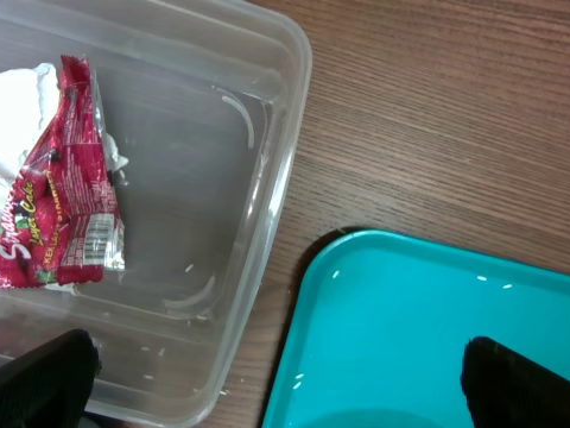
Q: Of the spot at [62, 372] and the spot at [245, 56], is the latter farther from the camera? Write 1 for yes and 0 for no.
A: 1
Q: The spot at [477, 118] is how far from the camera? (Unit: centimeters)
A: 27.3
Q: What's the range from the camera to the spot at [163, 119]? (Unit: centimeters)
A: 26.0
